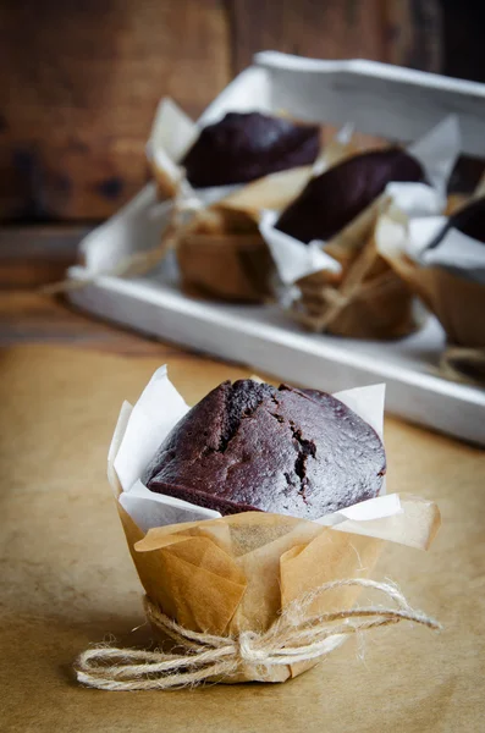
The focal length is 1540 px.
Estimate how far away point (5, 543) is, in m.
0.57
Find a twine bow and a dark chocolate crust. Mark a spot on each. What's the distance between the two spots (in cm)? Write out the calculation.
Twine bow: pixel (242, 646), depth ~ 46.0 cm
Dark chocolate crust: pixel (269, 453), depth ~ 48.0 cm
Gap in the image plane ~ 5.7 cm
Depth gap = 48.0 - 46.0 = 2.0 cm
Distance = sqrt(gap in the image plane**2 + depth gap**2) = sqrt(5.7**2 + 2.0**2) = 6.0 cm
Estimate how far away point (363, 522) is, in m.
0.46
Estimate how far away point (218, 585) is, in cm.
46.1
